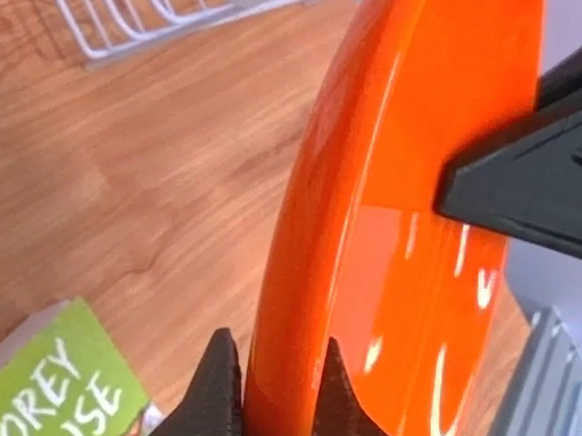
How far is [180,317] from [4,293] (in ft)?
0.317

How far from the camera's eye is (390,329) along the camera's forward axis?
0.651 ft

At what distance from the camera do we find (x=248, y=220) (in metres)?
0.481

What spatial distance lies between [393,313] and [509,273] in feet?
1.979

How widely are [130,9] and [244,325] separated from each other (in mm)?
179

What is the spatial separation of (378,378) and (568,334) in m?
0.635

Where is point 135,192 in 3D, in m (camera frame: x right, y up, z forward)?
(-0.076, 0.012, 0.420)

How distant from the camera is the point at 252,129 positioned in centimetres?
51.4

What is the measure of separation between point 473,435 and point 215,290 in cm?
25.5

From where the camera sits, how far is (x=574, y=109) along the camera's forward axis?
20.6 cm

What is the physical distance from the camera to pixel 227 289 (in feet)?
1.467

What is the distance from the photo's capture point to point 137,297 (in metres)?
0.396

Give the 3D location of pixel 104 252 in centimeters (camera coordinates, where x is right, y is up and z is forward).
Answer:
(-8.5, -1.6, 38.9)

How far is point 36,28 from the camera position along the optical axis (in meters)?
0.405

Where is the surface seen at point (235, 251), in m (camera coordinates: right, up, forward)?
(-0.030, -0.018, 0.463)

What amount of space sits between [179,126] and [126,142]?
0.143 feet

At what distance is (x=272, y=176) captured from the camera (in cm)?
51.4

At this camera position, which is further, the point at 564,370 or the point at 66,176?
the point at 564,370

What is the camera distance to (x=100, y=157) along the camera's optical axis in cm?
40.8
